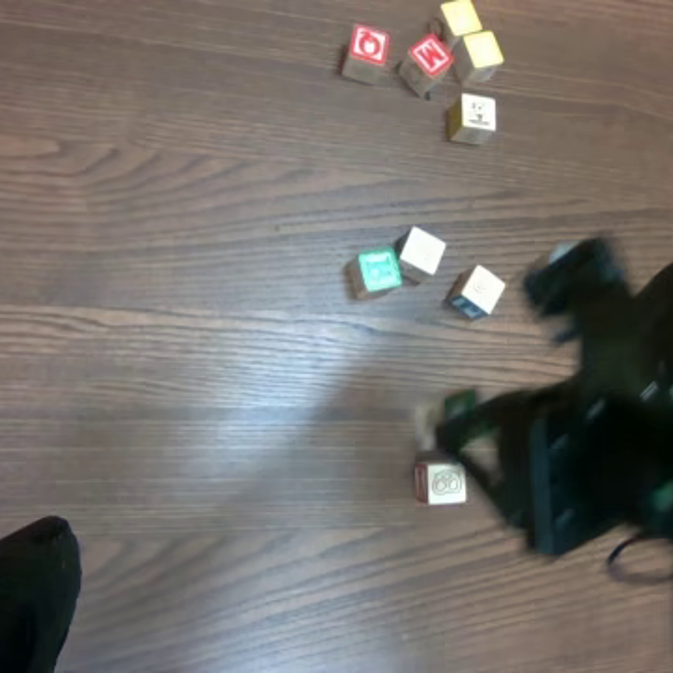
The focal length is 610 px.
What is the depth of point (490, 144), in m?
0.54
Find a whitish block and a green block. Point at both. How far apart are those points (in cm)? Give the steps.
Whitish block: at (419, 249), depth ≈ 47.4 cm
Green block: at (378, 260), depth ≈ 46.3 cm
Difference across the image ≈ 3.3 cm
Depth difference = 47.4 - 46.3 = 1.1 cm
Distance = √(difference across the image² + depth difference²) = √(3.3² + 1.1²) = 3.5 cm
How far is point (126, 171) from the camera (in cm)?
44.7
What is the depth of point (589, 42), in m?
0.59
